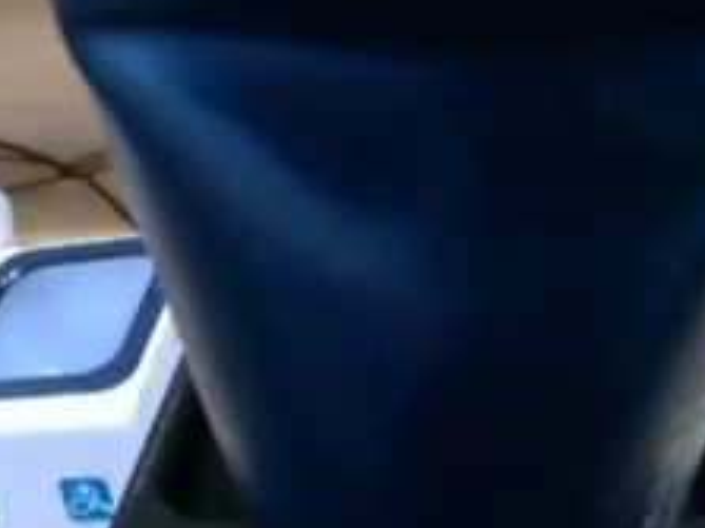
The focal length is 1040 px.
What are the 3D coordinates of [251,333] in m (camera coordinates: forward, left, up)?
(0.055, 0.005, -0.004)

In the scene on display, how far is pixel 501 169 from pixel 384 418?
0.02 metres

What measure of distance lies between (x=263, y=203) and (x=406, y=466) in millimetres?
17

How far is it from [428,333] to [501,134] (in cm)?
1.1

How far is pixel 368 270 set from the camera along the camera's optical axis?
0.168 ft

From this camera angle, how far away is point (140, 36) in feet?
0.16

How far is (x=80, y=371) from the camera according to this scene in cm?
34.0

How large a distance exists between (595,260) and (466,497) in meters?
0.02

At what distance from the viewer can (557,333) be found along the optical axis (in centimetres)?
5.2

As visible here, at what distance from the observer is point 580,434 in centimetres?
5.6

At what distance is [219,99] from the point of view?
49mm

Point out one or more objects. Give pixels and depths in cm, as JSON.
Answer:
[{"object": "tube", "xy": [501, 156], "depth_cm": 4.8}]

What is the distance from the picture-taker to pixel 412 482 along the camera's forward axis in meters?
0.06

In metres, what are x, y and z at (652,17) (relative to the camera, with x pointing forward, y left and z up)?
(0.045, -0.013, 0.011)

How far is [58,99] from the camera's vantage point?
2.301ft
